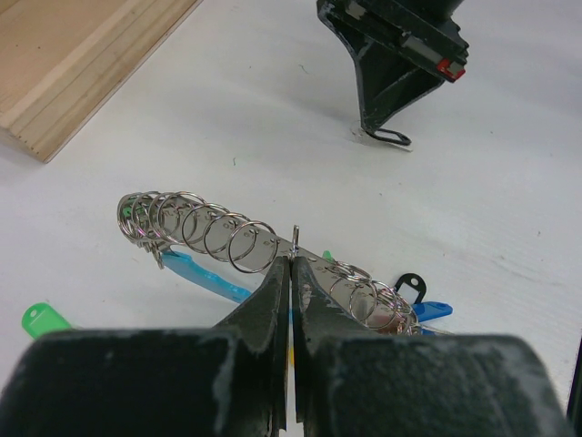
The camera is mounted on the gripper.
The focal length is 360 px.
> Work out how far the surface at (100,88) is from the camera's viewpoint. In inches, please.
I'd say 14.1 inches.
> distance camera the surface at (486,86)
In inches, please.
14.1 inches.
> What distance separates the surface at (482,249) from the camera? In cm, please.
Maybe 28.0 centimetres.
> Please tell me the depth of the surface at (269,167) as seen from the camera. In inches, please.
I'd estimate 12.8 inches.
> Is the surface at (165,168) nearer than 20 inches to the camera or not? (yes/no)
yes
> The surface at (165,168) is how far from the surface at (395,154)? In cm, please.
About 21.2 centimetres, straight-line.
